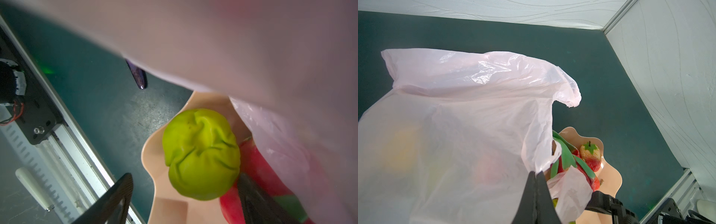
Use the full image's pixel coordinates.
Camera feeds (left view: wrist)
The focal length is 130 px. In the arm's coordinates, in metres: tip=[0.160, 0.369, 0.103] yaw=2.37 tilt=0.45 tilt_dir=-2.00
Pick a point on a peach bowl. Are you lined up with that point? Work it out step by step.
Peach bowl: at (160, 155)
Where the gripper would land: (181, 180)
Offset right in the picture ≈ -0.028 m
Offset up in the picture ≈ 0.004 m
Picture right, in the arm's axes = (cos(yaw), sin(yaw)) = (cos(2.37), sin(2.37)) = (-0.717, 0.697)
Picture up, in the arm's axes = (-sin(yaw), cos(yaw)) = (-0.697, -0.717)
Move = offset right · picture right + offset up · picture up = -0.028 · (-0.717, 0.697) + 0.004 · (-0.697, -0.717) = (0.017, -0.022) m
New position = tip + move = (0.160, 0.369) + (0.017, -0.022) = (0.177, 0.347) m
Distance to move = √(0.017² + (-0.022)²) = 0.028 m
Lined up (within 0.02 m)? 0.028 ≥ 0.02, so no
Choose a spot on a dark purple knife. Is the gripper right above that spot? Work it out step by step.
Dark purple knife: at (138, 78)
Where the gripper would land: (181, 180)
Offset right in the picture ≈ -0.077 m
Offset up in the picture ≈ 0.089 m
Picture right, in the arm's axes = (cos(yaw), sin(yaw)) = (cos(2.37), sin(2.37)) = (-0.717, 0.697)
Picture up, in the arm's axes = (-sin(yaw), cos(yaw)) = (-0.697, -0.717)
Move = offset right · picture right + offset up · picture up = -0.077 · (-0.717, 0.697) + 0.089 · (-0.697, -0.717) = (-0.007, -0.117) m
New position = tip + move = (0.160, 0.369) + (-0.007, -0.117) = (0.153, 0.252) m
Distance to move = √((-0.007)² + (-0.117)²) = 0.117 m
Lined up (within 0.02 m)? 0.117 ≥ 0.02, so no
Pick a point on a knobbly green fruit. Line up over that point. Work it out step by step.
Knobbly green fruit: at (201, 155)
Where the gripper would land: (181, 180)
Offset right in the picture ≈ 0.014 m
Offset up in the picture ≈ 0.021 m
Picture right, in the arm's axes = (cos(yaw), sin(yaw)) = (cos(2.37), sin(2.37)) = (-0.717, 0.697)
Picture up, in the arm's axes = (-sin(yaw), cos(yaw)) = (-0.697, -0.717)
Move = offset right · picture right + offset up · picture up = 0.014 · (-0.717, 0.697) + 0.021 · (-0.697, -0.717) = (-0.025, -0.005) m
New position = tip + move = (0.160, 0.369) + (-0.025, -0.005) = (0.135, 0.364) m
Distance to move = √((-0.025)² + (-0.005)²) = 0.025 m
Lined up before the move (within 0.02 m)? 0.025 ≥ 0.02, so no
